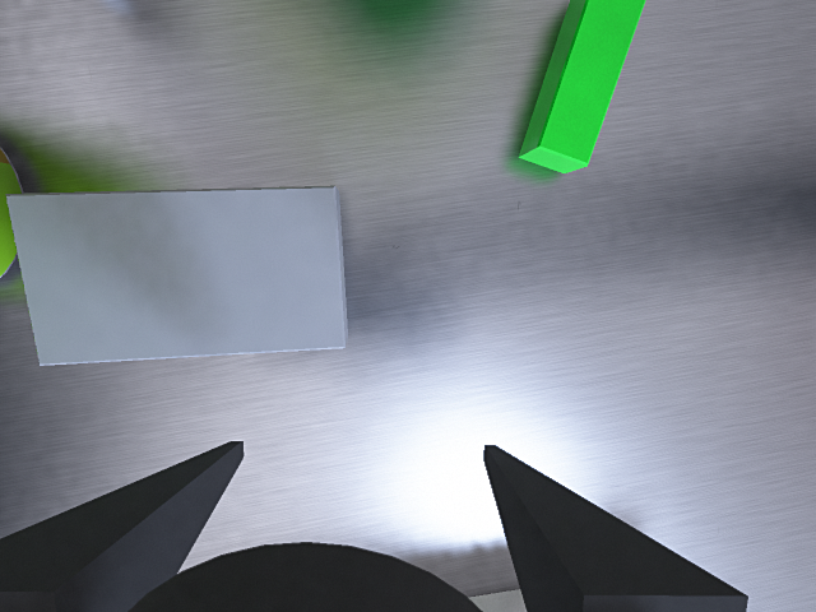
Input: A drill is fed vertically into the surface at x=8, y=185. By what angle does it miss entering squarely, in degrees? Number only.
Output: 90
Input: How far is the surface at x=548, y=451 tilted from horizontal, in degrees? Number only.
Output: 0
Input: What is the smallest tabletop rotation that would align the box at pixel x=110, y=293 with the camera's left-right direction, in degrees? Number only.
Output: 2
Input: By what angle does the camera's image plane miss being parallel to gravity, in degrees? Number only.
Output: 79
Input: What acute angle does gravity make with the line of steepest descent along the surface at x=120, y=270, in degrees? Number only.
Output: 90
